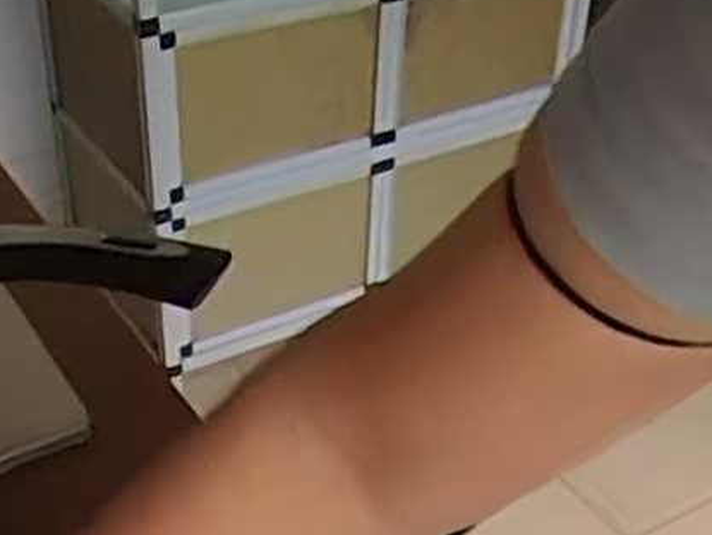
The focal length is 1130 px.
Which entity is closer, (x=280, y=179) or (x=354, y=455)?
(x=354, y=455)

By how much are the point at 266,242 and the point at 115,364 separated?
3.495 ft

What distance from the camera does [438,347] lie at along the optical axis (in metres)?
0.337

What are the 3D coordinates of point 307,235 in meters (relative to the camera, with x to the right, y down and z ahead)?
(-0.077, -0.050, 1.774)

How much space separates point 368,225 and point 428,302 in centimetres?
147.7

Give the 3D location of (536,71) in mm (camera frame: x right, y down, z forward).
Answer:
(298, -327, 1887)

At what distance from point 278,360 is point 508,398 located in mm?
96

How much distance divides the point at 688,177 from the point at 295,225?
1.528 meters

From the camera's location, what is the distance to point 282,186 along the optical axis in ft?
5.614

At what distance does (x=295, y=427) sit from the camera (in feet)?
1.183

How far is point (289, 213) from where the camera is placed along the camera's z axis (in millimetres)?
1736

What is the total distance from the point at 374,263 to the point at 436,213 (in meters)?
0.132

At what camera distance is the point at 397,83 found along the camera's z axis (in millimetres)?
1715

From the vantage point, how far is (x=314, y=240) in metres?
1.783

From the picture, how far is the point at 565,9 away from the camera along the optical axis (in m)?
1.858

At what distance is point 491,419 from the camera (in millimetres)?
317

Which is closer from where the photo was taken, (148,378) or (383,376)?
(383,376)

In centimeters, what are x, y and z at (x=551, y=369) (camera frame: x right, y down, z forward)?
(5.1, 2.7, 29.8)

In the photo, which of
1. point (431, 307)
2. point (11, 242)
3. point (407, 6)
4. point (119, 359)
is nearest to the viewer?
point (431, 307)

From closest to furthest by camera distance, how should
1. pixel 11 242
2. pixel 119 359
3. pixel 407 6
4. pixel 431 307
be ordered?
1. pixel 431 307
2. pixel 11 242
3. pixel 119 359
4. pixel 407 6

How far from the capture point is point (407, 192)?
182.7cm

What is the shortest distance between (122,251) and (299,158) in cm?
123.8

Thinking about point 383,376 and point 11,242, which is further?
point 11,242
